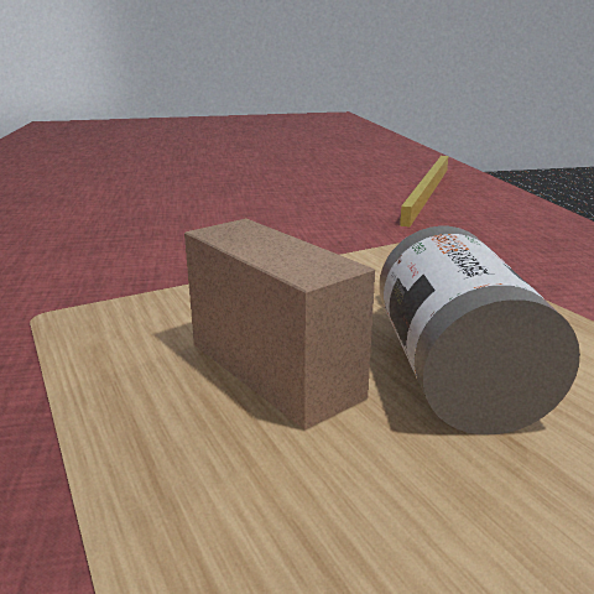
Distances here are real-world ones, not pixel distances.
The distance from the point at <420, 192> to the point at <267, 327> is 375 mm.
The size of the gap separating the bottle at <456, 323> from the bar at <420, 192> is 173 mm.
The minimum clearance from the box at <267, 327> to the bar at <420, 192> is 247 mm.
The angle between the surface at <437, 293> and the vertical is 48 deg.
